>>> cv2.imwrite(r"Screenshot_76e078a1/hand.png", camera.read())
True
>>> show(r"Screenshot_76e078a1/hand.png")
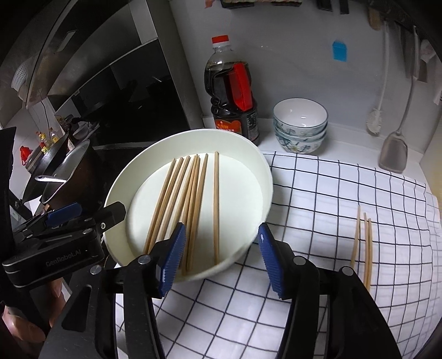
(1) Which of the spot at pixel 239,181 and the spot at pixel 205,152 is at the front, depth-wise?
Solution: The spot at pixel 239,181
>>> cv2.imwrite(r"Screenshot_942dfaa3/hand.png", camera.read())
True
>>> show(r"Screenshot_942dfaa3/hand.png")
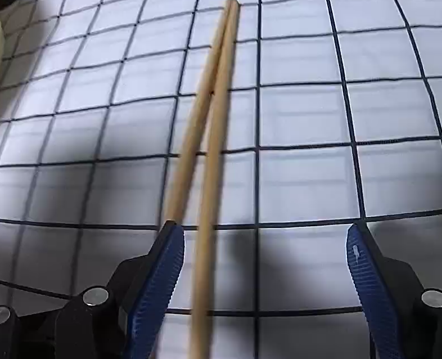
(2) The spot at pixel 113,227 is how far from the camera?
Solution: Roughly 17.1 cm
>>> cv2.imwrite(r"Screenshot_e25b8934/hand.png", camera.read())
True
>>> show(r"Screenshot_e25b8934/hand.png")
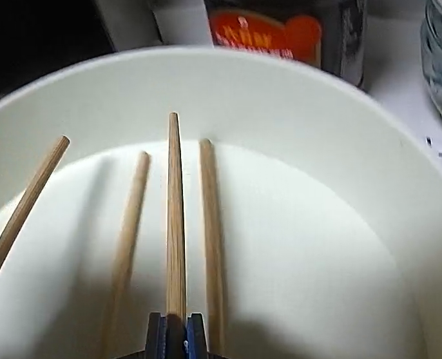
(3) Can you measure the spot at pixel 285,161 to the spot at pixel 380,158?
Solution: Roughly 5.9 cm
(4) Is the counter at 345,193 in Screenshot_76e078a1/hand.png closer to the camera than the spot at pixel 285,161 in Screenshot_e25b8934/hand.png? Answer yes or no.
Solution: No
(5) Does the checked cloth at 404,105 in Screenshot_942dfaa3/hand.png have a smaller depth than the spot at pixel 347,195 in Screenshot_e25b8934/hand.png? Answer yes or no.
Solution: Yes
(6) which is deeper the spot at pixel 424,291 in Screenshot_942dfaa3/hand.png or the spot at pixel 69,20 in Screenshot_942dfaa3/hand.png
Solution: The spot at pixel 69,20 in Screenshot_942dfaa3/hand.png
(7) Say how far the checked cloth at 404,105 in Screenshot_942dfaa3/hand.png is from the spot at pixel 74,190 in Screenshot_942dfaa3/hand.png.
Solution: Roughly 18.8 cm
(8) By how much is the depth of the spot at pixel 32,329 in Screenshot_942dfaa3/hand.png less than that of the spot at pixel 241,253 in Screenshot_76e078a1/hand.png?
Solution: 9.7 cm
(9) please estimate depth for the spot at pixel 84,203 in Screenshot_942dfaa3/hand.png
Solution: Roughly 18.3 cm
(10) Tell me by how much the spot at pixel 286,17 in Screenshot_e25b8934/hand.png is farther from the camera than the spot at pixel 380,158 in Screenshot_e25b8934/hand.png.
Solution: Roughly 3.4 cm
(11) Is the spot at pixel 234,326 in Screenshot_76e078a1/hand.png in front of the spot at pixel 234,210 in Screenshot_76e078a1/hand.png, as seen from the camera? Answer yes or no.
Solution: Yes
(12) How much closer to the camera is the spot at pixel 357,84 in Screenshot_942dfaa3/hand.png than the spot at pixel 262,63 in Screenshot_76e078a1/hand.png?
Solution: 12.6 cm
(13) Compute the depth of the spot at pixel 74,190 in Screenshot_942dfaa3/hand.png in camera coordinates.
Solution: Roughly 18.8 cm
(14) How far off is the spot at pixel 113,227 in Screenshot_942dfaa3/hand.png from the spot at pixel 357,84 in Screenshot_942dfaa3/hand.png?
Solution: Roughly 15.0 cm
